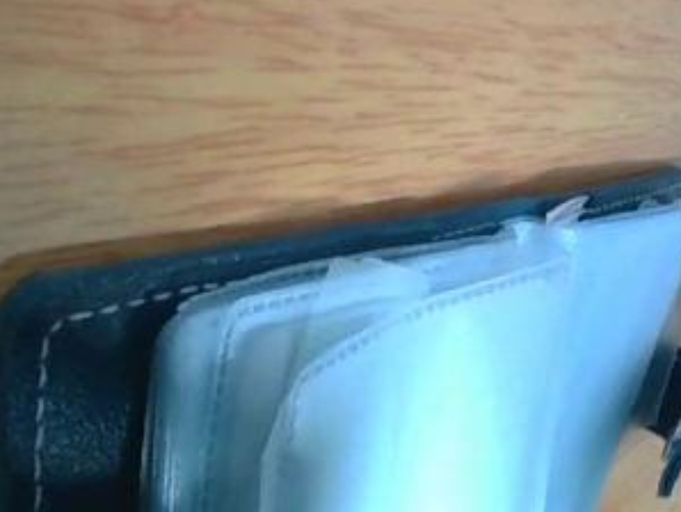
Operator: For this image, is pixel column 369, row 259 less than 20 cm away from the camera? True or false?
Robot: True.
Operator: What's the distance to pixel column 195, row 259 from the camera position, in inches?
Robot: 3.3 in.
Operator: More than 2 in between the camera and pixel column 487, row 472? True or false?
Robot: True.
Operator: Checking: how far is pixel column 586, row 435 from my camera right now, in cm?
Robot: 17.9 cm.
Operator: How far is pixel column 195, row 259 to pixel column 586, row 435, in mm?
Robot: 120 mm.
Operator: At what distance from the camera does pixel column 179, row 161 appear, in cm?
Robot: 8.0 cm.
